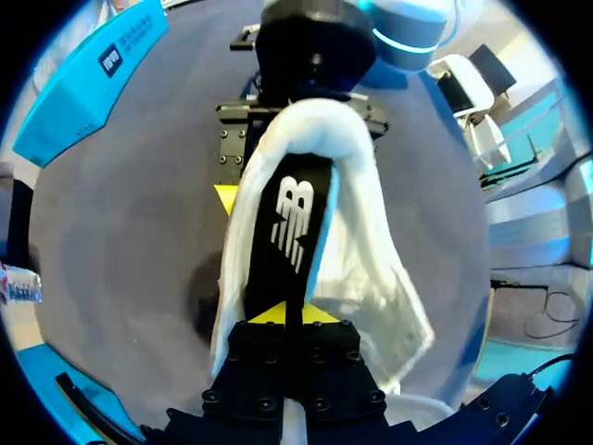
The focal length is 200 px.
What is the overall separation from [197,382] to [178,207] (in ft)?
0.612

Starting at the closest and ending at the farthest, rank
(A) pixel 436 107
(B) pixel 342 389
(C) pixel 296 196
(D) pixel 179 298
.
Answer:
(B) pixel 342 389, (C) pixel 296 196, (D) pixel 179 298, (A) pixel 436 107

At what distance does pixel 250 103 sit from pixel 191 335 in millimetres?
211

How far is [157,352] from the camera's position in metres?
0.138

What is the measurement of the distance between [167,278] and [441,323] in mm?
332

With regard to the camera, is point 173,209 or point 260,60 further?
point 173,209

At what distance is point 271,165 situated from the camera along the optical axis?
0.279ft

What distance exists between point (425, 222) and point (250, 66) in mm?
315

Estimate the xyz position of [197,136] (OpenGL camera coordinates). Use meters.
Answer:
(-0.106, 0.098, -0.179)

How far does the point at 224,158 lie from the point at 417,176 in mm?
222

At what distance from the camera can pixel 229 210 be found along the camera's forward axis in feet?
0.455

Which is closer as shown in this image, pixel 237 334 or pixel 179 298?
pixel 237 334

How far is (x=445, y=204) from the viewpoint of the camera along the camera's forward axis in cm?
21.1

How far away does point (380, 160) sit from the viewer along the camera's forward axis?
0.668 ft

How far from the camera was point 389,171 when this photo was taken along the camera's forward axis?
0.667ft

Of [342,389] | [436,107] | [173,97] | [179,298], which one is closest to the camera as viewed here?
[342,389]

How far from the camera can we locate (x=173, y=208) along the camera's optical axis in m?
0.165

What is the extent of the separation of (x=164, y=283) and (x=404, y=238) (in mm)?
254

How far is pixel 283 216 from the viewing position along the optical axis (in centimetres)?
9.7

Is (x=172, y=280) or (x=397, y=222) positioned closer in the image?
(x=172, y=280)

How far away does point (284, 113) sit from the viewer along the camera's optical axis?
71 millimetres

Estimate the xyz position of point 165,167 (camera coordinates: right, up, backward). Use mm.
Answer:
(-138, 64, -169)

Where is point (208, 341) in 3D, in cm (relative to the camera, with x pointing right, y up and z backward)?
(-8.2, -11.0, -15.1)
